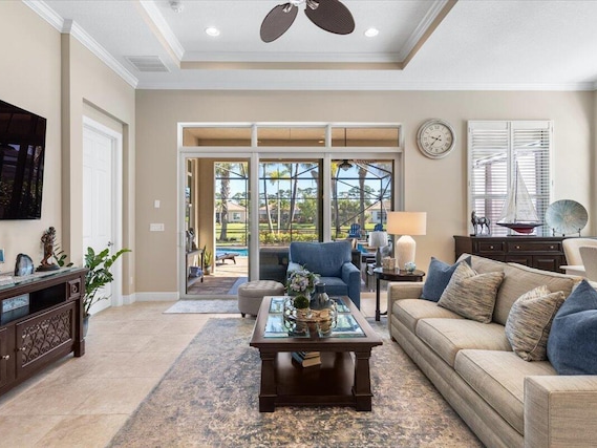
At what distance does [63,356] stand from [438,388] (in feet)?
9.70

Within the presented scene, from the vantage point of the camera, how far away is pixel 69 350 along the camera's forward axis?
303cm

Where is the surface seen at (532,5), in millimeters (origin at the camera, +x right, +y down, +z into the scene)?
(2161, -2019, 3351)

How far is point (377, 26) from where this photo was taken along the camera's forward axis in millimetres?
4080

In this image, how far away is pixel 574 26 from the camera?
3.74 m

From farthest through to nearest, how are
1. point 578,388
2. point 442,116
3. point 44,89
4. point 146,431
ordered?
1. point 442,116
2. point 44,89
3. point 146,431
4. point 578,388

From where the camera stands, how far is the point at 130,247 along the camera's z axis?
5060 millimetres

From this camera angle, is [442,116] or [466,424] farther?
[442,116]

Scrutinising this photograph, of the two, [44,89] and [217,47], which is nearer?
[44,89]

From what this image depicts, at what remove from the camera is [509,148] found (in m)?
5.31

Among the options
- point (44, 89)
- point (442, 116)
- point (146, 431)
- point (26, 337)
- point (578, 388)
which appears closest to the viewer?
point (578, 388)

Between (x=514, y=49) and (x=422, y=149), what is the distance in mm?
1580

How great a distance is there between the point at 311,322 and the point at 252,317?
6.86 ft

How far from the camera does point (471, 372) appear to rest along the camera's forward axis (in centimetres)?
198

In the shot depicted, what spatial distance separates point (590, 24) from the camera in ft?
12.1

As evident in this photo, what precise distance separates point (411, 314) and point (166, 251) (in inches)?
144

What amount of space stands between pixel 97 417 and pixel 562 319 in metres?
2.71

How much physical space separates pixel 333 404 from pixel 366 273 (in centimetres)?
329

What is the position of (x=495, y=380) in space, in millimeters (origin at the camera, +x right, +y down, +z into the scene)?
(981, 778, 1800)

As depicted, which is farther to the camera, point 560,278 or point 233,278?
point 233,278

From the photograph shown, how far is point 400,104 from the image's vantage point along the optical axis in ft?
17.4

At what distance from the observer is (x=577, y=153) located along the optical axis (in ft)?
17.5

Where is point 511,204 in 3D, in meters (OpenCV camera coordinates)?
(3.04, -0.29, 5.18)
